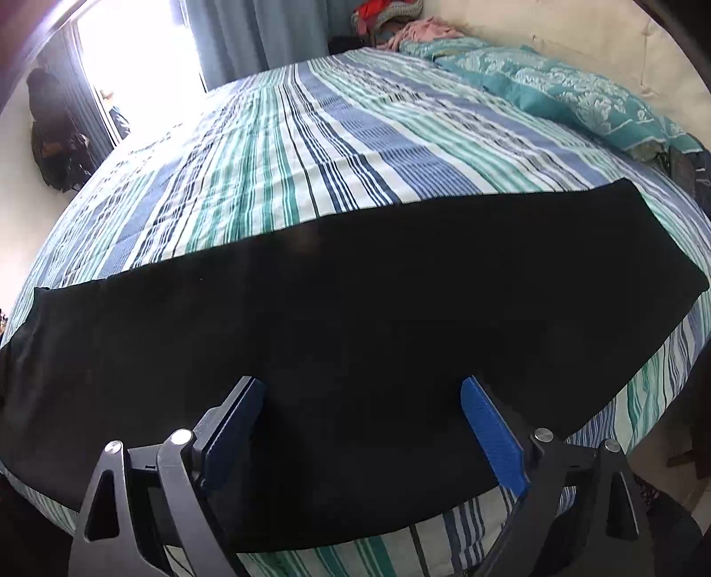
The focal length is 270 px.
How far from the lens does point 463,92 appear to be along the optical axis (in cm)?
41.7

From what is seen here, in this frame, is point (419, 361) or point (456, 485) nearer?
point (456, 485)

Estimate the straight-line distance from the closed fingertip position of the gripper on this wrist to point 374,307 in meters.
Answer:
0.04

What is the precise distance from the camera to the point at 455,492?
0.09 meters

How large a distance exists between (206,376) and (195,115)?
38.47 inches

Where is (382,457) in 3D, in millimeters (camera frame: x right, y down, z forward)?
(9, 63, 99)

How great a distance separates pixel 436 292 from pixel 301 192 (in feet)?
0.48

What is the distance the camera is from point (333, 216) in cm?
17.5

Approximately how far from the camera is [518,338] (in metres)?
0.12

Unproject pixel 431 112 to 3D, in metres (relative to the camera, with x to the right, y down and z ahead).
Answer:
(0.112, -0.299, 0.339)

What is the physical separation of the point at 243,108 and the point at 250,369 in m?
0.73

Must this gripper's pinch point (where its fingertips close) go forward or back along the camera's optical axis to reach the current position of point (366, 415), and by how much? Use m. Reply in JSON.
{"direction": "back", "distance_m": 0.020}

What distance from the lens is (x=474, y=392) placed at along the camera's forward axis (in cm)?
9.6

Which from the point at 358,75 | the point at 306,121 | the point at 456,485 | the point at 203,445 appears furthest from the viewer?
the point at 358,75

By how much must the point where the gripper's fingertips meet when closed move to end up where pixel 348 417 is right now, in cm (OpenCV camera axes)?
(-0.6, 1.1, -2.0)

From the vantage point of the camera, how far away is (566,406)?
0.10 m

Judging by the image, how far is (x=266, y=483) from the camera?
9.5 centimetres

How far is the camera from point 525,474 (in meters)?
0.05

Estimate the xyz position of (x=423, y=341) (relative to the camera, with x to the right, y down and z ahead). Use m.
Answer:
(0.030, 0.017, 0.124)

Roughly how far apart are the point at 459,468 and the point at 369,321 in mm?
80

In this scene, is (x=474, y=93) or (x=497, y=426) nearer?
(x=497, y=426)

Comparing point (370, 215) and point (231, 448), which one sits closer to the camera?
point (231, 448)

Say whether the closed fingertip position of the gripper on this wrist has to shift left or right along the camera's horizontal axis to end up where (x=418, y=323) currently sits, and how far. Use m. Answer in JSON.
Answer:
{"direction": "right", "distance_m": 0.027}

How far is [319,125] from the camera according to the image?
35.0 centimetres

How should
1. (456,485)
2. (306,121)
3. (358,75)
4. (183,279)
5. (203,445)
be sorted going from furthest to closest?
(358,75)
(306,121)
(183,279)
(456,485)
(203,445)

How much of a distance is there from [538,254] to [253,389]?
0.18 meters

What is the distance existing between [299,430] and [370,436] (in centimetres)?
3.1
